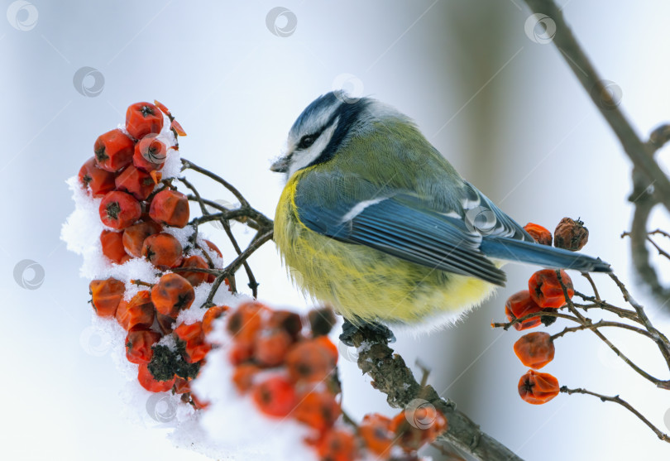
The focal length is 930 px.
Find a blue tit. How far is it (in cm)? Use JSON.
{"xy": [392, 220], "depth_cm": 28.8}
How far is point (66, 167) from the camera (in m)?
0.420
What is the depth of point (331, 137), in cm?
32.4
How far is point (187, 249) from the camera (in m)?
0.241
